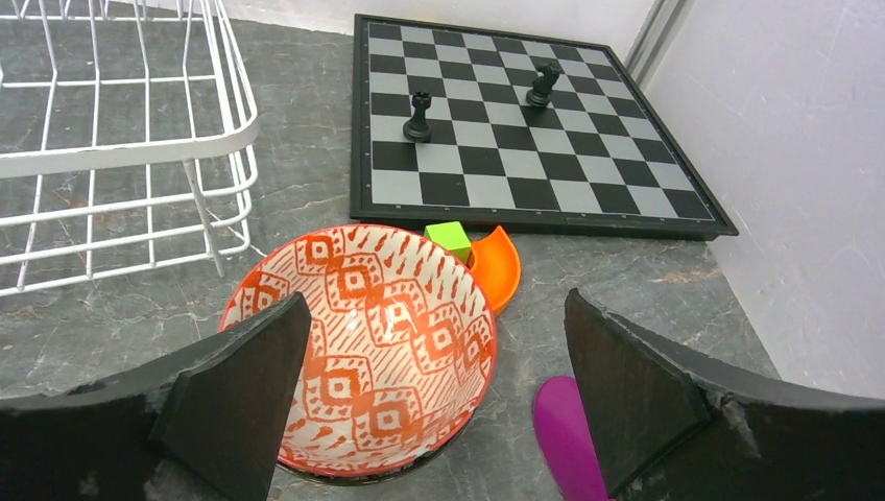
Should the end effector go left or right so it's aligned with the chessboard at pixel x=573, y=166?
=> right
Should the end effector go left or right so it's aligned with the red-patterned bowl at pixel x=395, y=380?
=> left
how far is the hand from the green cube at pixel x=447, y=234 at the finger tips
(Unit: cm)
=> about 15.6 cm
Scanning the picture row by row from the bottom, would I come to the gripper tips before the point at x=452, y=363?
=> no
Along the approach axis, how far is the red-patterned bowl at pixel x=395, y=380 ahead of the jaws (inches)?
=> about 0.4 in
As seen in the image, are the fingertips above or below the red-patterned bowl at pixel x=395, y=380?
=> above
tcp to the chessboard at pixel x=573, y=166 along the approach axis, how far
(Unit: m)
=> about 0.217 m
